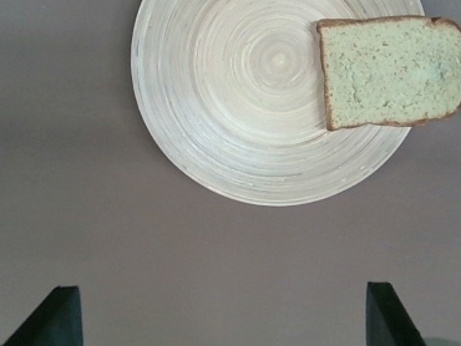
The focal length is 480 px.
jaws-to-bread at pixel [395, 71] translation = Right by 5.8 inches, then up by 2.9 inches, then forward by 12.7 inches
range to the plate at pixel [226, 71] from gripper tips = 14.4 inches
